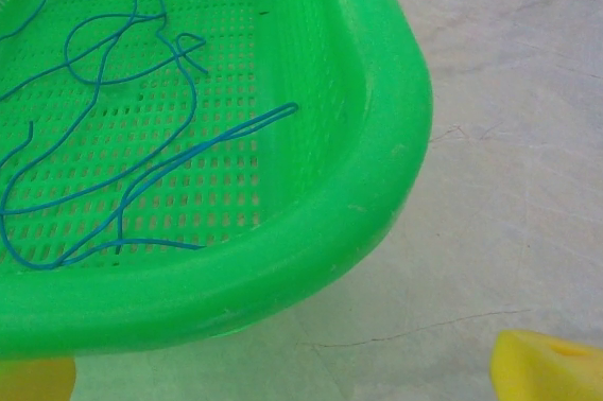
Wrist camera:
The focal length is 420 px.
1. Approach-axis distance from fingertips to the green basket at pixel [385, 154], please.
0.009 m.
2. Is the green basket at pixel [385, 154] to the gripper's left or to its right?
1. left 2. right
2.
